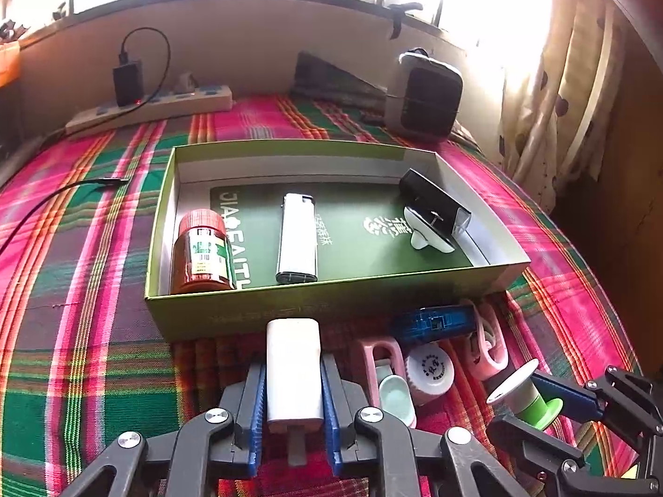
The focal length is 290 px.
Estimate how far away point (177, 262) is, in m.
0.12
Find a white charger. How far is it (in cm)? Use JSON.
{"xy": [294, 369], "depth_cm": 10.0}
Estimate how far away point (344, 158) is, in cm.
22.6
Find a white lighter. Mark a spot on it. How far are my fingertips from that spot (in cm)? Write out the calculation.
Where the fingertips would meet: pixel (289, 360), depth ≈ 13.1 cm
White lighter: pixel (297, 236), depth ≈ 16.9 cm
Forward = object depth - fingertip depth = 16.9 - 13.1 = 3.8 cm
Right of the fingertips ≈ 0.5 cm
Down from the fingertips ≈ -6.3 cm
Distance = √(forward² + right² + down²) = √(3.8² + 0.5² + (-6.3)²) = 7.4 cm
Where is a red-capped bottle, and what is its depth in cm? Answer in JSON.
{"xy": [202, 259], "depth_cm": 12.2}
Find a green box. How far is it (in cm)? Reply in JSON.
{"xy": [243, 311], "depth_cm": 12.0}
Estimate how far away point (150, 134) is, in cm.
28.8
